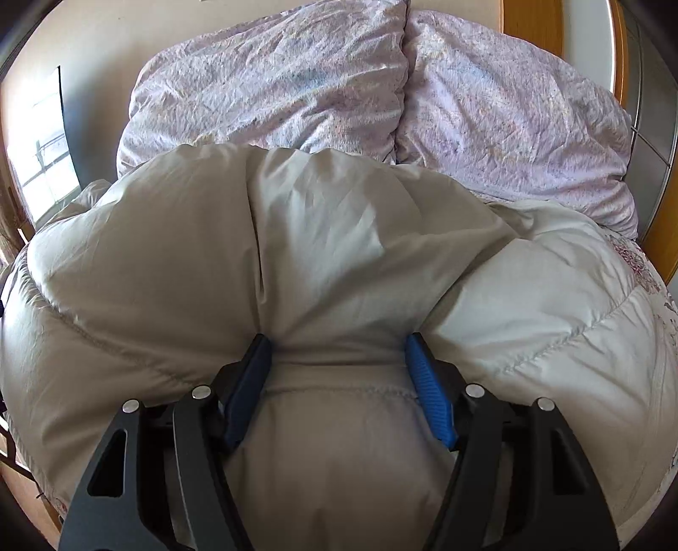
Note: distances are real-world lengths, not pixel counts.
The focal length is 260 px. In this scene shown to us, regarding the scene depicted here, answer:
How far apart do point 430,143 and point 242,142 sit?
0.969ft

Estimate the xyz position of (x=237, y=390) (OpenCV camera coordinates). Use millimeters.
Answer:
(-34, 38, 77)

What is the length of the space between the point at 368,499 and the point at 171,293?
0.111 meters

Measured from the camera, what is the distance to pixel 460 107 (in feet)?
0.987

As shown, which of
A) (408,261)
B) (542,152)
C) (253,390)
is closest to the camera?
(253,390)

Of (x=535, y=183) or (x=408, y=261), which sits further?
(x=535, y=183)

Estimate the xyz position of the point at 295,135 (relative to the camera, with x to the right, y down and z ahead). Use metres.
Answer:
(-0.064, -0.207, 0.343)

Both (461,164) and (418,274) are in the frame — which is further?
(461,164)

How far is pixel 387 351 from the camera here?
117mm

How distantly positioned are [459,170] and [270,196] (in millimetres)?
336

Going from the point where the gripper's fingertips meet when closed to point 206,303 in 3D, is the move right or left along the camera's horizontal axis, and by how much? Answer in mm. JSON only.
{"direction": "left", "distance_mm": 59}

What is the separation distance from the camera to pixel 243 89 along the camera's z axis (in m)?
0.338

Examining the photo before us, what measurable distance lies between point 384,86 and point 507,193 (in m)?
0.249

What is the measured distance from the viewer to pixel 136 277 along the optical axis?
0.086m

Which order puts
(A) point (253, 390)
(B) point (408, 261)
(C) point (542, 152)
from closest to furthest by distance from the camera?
(A) point (253, 390), (B) point (408, 261), (C) point (542, 152)

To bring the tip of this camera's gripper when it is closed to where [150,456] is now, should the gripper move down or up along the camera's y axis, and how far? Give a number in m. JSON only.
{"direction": "down", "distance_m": 0.019}

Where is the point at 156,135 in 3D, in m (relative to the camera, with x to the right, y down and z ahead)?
(-0.361, -0.277, 0.365)

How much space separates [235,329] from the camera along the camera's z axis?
0.111 meters

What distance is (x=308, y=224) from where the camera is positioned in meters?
0.112

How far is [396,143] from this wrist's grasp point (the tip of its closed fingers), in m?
0.338

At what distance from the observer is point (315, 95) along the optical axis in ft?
1.021

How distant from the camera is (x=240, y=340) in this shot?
0.370ft

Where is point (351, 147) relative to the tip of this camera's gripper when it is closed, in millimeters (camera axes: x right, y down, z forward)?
(17, -216, 205)

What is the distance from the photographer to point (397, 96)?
332mm

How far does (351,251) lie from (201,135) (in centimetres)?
41.8

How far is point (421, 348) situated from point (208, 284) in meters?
0.095
